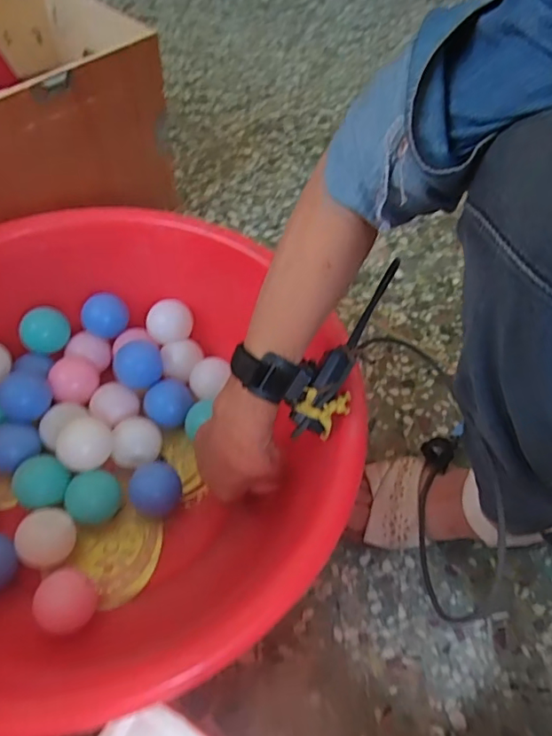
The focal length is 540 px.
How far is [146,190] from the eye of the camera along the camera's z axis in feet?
2.497

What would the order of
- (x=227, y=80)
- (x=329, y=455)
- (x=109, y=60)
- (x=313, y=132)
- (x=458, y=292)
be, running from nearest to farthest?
(x=329, y=455) → (x=109, y=60) → (x=458, y=292) → (x=313, y=132) → (x=227, y=80)

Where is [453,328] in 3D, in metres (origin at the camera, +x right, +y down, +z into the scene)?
(0.245, -0.055, 0.743)

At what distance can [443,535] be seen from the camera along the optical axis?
512mm

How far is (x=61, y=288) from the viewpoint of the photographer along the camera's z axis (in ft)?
2.063

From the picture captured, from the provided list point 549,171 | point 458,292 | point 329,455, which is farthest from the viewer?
point 458,292

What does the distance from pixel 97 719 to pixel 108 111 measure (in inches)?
24.89

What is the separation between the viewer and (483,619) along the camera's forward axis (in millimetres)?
512

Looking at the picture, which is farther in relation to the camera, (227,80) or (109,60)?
(227,80)

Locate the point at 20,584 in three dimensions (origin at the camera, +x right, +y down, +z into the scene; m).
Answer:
(-0.234, 0.199, 0.492)

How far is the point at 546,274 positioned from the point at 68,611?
45.3 centimetres

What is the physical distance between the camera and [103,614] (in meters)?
0.485

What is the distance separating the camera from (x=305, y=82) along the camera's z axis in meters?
1.153

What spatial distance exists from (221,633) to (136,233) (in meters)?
0.432

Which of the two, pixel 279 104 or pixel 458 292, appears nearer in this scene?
pixel 458 292

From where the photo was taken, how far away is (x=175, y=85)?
1114 millimetres

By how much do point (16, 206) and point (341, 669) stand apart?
0.605 meters

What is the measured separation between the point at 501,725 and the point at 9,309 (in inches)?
25.33

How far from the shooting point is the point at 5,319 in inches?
24.19

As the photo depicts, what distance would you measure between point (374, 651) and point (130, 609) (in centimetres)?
22.6

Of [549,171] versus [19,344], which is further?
[19,344]

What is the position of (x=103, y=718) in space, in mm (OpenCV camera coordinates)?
(-104, 211, 323)

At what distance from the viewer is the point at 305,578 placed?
0.381m
